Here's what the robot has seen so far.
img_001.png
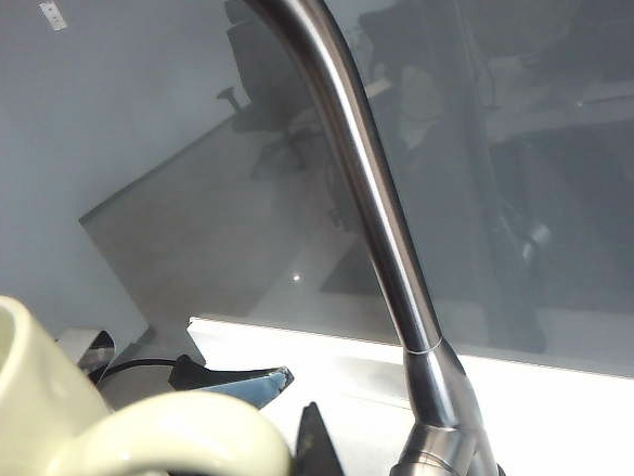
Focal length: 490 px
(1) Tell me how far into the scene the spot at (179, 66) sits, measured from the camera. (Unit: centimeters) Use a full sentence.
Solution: Looking through the camera, the spot at (179, 66) is about 37.1 cm away.
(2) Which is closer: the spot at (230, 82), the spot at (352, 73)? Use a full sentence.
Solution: Measured from the camera, the closer of the spot at (230, 82) and the spot at (352, 73) is the spot at (352, 73).
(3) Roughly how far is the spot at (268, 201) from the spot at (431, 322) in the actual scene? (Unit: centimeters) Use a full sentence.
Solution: The vector from the spot at (268, 201) to the spot at (431, 322) has a length of 17.8 cm.
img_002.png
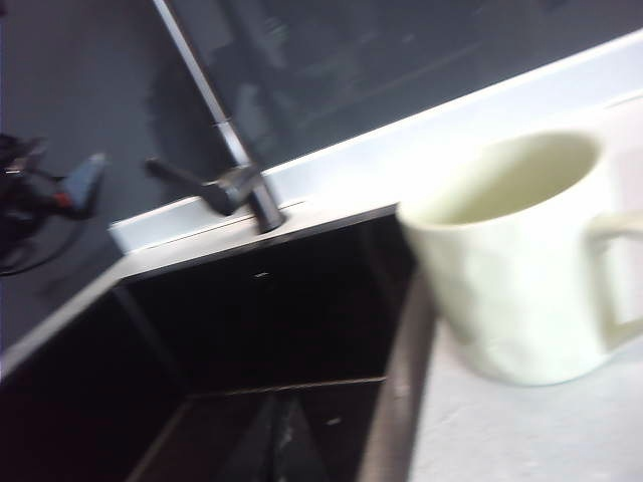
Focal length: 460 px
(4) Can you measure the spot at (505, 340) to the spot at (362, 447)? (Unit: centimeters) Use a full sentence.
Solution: Measured point to point, the spot at (505, 340) and the spot at (362, 447) are 32.5 cm apart.
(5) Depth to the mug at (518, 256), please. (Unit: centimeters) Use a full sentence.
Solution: The mug at (518, 256) lies at roughly 17.6 cm from the camera.
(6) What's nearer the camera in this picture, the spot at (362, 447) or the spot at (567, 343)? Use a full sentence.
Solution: Between the spot at (362, 447) and the spot at (567, 343), the one more in the foreground is the spot at (567, 343).
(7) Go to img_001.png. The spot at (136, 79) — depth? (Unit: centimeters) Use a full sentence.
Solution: As far as I can tell, the spot at (136, 79) is 40.3 cm from the camera.
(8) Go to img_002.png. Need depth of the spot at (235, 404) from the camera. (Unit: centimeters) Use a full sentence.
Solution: The depth of the spot at (235, 404) is 62.2 cm.
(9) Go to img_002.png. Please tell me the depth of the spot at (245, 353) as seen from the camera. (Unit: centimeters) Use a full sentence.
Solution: The spot at (245, 353) sits 60.7 cm from the camera.
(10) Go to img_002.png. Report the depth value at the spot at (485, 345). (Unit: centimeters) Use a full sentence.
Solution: The distance from the camera to the spot at (485, 345) comes out to 20.9 cm.
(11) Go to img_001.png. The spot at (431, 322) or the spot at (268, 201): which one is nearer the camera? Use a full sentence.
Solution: Of the spot at (431, 322) and the spot at (268, 201), the shallower in depth is the spot at (431, 322).
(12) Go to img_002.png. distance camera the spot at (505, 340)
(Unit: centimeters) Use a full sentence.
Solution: The spot at (505, 340) has a depth from the camera of 20.0 cm.
